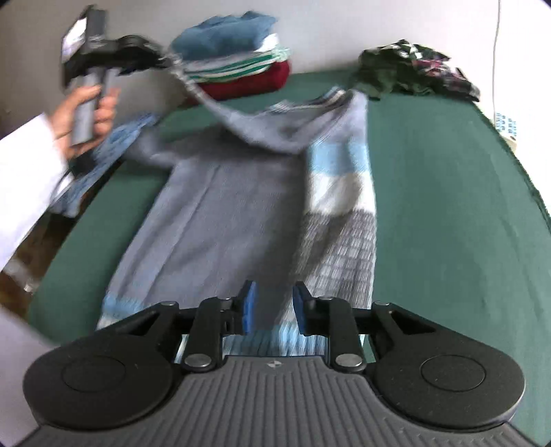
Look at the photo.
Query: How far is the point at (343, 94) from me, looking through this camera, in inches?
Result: That's 15.8 inches.
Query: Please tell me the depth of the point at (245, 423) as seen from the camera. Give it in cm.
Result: The point at (245, 423) sits about 3.4 centimetres away.
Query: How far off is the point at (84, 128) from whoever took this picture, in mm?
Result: The depth is 221 millimetres.
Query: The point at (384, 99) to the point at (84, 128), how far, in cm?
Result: They're about 49.4 centimetres apart.
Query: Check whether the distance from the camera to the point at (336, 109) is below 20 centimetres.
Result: No
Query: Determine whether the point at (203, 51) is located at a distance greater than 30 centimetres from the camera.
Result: Yes
